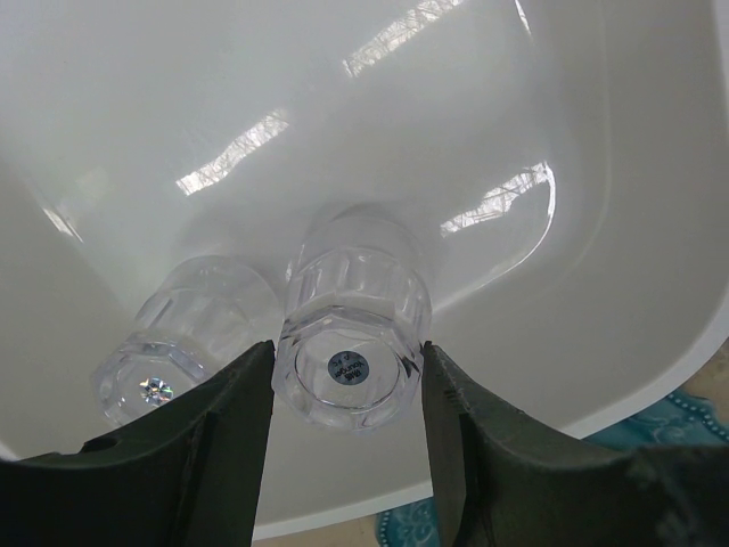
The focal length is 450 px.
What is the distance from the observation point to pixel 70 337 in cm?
20.3

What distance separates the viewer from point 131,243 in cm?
21.7

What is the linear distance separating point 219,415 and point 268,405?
4.2cm

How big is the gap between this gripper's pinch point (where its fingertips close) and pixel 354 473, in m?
0.066

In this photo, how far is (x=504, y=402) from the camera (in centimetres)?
9.4

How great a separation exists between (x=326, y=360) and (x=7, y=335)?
0.458 feet

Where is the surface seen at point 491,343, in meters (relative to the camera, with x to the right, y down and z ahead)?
(0.053, 0.029, 0.196)

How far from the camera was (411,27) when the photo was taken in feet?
0.574

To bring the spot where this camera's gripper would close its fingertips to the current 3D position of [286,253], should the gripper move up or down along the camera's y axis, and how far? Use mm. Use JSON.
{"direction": "up", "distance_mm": 36}

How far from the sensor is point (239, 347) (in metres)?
0.187

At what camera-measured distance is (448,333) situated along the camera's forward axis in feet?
0.702

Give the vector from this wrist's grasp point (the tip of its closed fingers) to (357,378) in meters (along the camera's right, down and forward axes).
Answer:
(0.003, 0.010, 0.001)

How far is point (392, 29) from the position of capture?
0.175 m

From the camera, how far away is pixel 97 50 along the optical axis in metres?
0.184

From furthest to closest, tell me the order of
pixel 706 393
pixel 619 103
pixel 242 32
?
pixel 706 393, pixel 242 32, pixel 619 103

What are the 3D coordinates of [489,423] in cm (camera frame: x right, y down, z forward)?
(2.2, 2.7, 8.1)

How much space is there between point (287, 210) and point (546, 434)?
0.159 meters

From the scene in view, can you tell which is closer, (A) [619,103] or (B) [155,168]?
(A) [619,103]

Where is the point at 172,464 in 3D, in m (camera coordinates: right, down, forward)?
(-0.030, 0.028, 0.065)

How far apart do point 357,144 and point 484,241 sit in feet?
0.239

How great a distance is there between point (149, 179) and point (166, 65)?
1.99 inches

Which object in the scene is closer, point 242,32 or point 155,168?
point 242,32

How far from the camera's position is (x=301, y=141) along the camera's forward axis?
0.194m

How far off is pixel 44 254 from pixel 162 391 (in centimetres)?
10.2

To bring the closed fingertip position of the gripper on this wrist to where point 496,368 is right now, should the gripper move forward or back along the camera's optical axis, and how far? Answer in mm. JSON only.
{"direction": "forward", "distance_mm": 37}

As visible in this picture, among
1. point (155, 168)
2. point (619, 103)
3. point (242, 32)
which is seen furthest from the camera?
point (155, 168)
